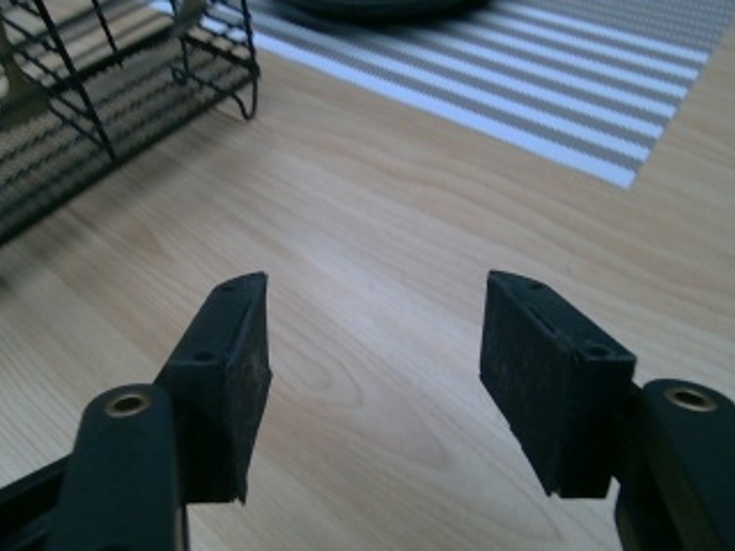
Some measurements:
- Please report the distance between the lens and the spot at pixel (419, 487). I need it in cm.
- I'd say 16.8 cm.
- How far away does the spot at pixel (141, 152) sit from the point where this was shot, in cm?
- The camera is 24.8 cm from the spot at pixel (141, 152).
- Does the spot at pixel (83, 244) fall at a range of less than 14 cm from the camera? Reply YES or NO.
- NO
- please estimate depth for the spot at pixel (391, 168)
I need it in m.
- 0.264 m.
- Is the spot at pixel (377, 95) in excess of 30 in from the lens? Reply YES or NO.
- NO
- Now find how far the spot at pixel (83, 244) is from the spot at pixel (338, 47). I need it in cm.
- That's roughly 21.1 cm.
